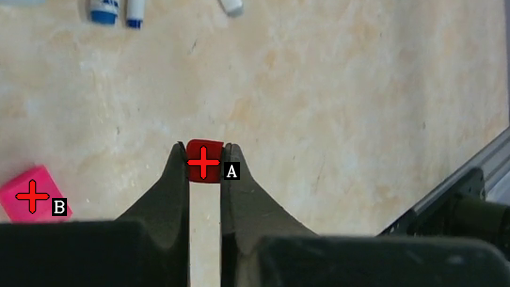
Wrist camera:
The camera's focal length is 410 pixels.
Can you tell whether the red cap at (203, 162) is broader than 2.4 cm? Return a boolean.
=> False
